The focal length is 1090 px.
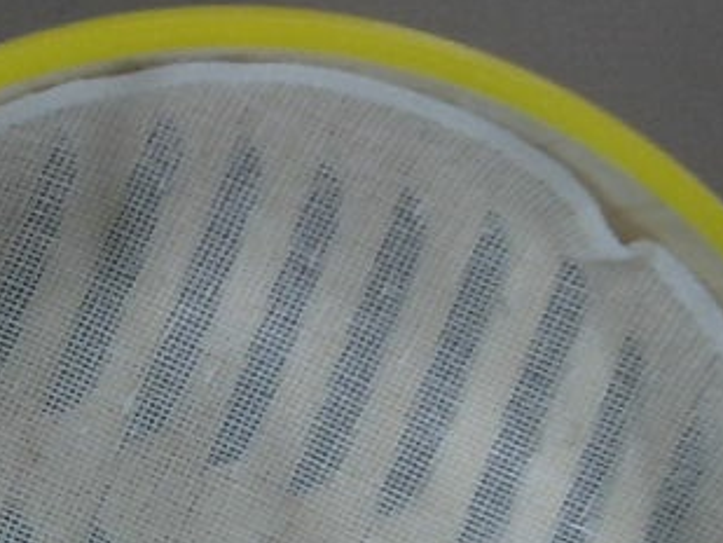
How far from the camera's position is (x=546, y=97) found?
16.6 cm

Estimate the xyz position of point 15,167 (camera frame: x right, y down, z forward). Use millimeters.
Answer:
(-59, -18, 181)

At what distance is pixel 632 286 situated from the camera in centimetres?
19.5

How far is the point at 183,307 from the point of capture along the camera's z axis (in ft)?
0.63

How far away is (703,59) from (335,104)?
0.09 meters

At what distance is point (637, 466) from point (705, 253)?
4.6 cm

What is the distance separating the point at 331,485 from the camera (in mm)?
196

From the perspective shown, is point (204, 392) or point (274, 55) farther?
point (204, 392)

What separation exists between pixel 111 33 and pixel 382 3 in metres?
0.08

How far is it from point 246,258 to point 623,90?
0.284ft

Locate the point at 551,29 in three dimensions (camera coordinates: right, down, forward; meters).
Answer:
(0.038, -0.049, 0.224)

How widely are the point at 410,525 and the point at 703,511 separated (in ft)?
0.17

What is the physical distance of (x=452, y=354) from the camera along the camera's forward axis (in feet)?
0.65

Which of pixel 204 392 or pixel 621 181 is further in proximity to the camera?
pixel 204 392

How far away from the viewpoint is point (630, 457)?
0.20 metres

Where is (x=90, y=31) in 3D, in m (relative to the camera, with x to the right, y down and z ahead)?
(-0.040, -0.036, 0.158)

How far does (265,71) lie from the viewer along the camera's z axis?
0.571 ft

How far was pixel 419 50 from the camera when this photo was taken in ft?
0.54

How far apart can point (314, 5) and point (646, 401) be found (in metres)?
0.10

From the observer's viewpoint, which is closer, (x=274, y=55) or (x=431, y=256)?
(x=274, y=55)

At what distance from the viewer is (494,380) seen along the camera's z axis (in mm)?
199
